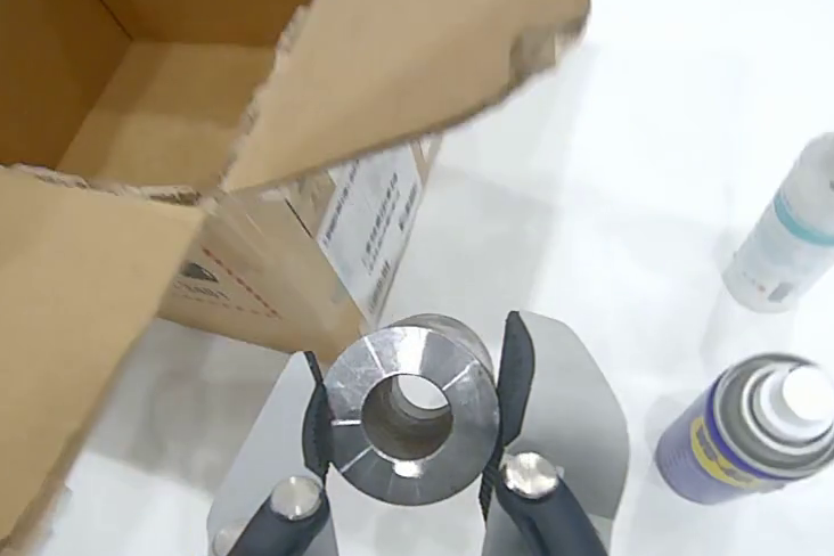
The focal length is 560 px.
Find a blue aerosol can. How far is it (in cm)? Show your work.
Position in the image: (757, 432)
Opposite edges: (728, 368), (772, 490)
Size in the image = √((772 - 728)² + (490 - 368)²) = 130 px
True size ≈ 4.4 cm
Distance from the camera = focal length × true size / size in the image = 560 × 4.4 / 130 = 19.0 cm
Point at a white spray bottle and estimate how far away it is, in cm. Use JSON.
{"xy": [828, 209], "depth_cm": 20.8}
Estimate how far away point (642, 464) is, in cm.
27.7
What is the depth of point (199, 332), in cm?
35.4
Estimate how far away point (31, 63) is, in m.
0.398
